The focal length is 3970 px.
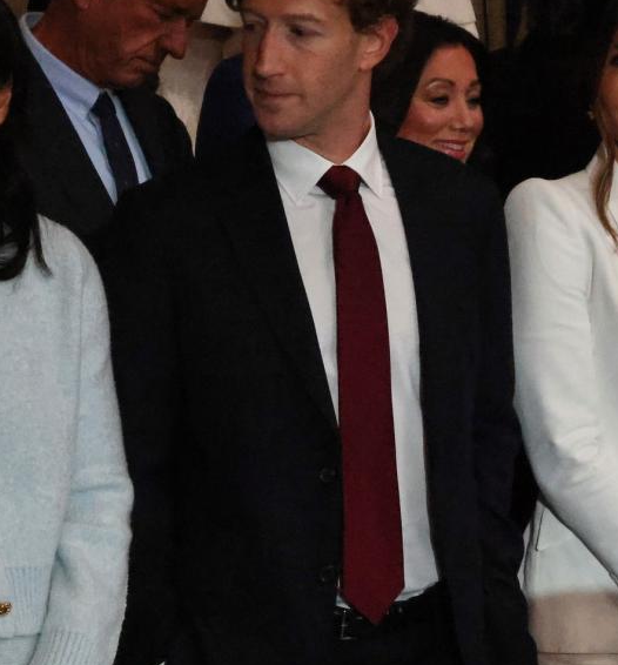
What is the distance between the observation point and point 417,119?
6734 mm

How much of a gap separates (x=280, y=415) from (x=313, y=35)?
0.56 m

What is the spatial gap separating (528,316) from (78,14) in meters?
1.22

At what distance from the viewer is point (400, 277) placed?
18.1 feet

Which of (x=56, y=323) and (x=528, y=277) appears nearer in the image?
(x=56, y=323)

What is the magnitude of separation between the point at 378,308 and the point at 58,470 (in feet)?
2.06

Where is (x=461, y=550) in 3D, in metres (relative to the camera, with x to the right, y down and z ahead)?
(0.21, 0.30, 5.40)

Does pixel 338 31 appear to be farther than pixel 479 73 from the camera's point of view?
No

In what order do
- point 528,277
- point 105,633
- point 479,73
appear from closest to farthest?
point 105,633
point 528,277
point 479,73

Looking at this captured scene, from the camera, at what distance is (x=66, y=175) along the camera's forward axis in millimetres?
6132

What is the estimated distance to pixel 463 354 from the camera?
550 centimetres

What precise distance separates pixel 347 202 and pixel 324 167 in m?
0.07

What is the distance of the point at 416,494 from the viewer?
546cm

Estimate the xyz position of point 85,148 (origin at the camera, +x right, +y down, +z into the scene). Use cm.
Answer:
(-35, -29, 629)

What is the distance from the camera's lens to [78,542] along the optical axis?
16.4 feet

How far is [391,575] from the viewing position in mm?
5331

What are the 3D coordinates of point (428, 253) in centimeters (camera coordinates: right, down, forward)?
(17, -11, 552)

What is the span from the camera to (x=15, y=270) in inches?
196

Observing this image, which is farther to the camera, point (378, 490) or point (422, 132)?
point (422, 132)

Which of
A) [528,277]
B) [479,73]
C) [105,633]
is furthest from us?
[479,73]

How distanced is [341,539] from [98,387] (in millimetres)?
416

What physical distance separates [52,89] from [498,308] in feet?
3.21

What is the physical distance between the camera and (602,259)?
19.6ft
